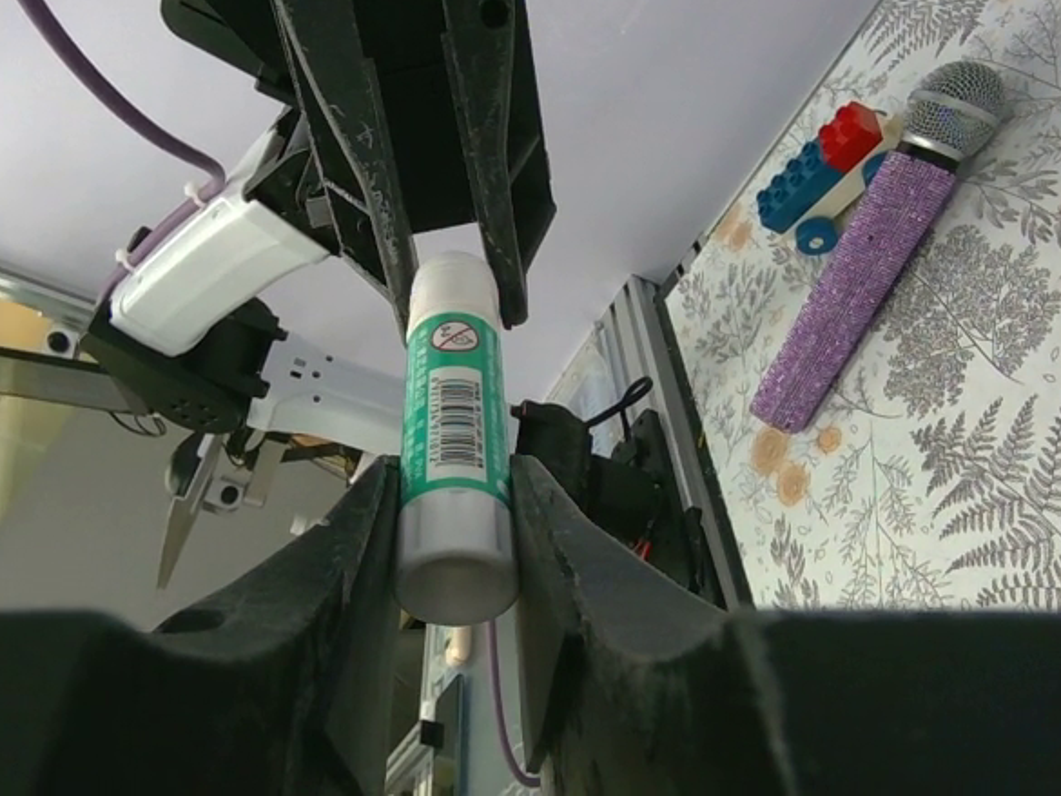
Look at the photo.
| the glue stick range from camera | 0.11 meters. |
| the glue stick grasp width | 0.02 meters. |
